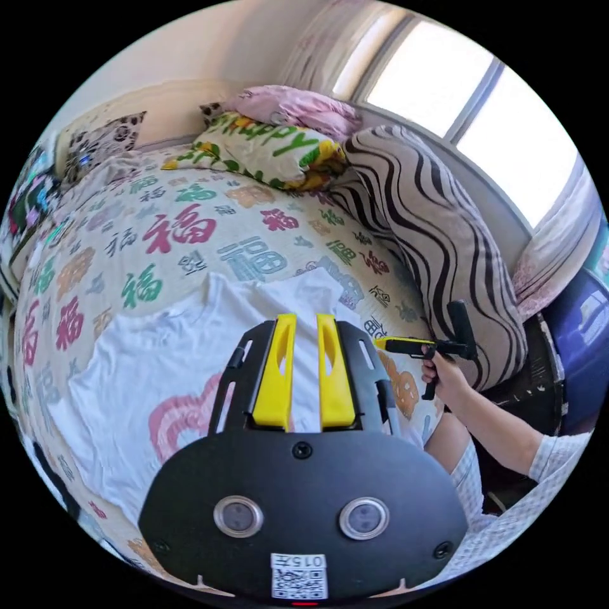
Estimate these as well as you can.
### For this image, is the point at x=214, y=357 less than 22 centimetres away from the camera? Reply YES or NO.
NO

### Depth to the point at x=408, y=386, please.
40.8 centimetres

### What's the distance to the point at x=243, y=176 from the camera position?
70.9 centimetres

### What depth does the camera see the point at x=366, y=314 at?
48.7 centimetres

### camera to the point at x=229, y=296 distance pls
37.3 centimetres

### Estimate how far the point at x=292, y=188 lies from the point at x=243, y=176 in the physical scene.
26.9 centimetres

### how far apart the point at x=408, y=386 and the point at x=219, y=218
75.6 centimetres

